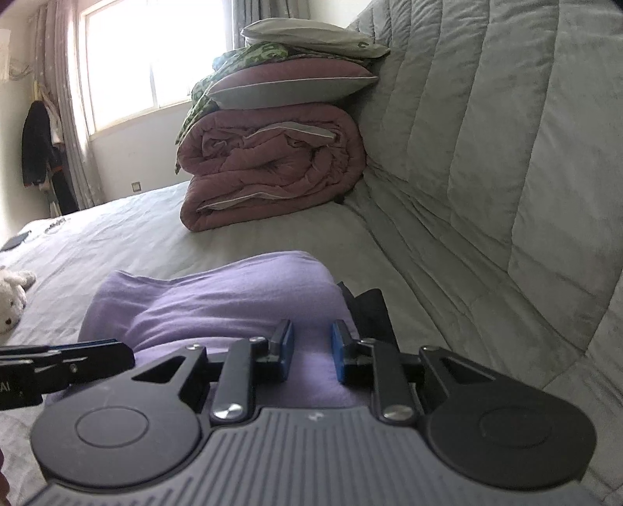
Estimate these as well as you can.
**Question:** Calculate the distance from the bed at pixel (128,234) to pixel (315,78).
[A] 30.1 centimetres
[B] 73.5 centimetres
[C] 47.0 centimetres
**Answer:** [B] 73.5 centimetres

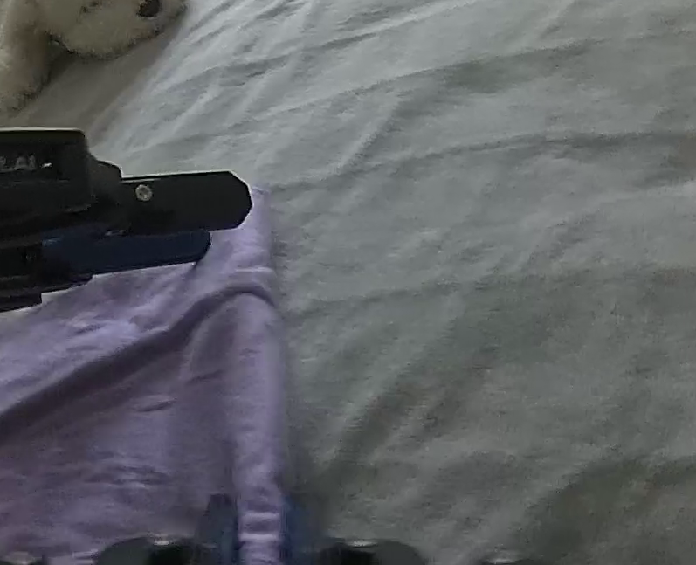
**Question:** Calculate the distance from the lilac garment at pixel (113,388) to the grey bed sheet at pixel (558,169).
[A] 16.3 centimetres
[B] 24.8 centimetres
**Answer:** [A] 16.3 centimetres

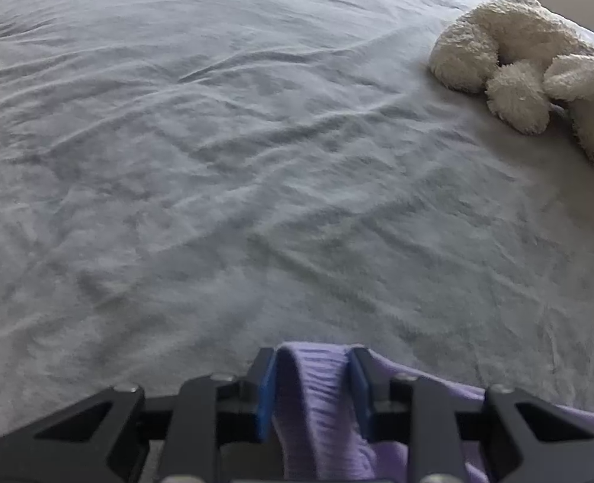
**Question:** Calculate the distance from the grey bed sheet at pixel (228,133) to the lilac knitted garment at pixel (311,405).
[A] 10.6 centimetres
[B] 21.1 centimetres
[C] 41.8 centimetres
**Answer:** [B] 21.1 centimetres

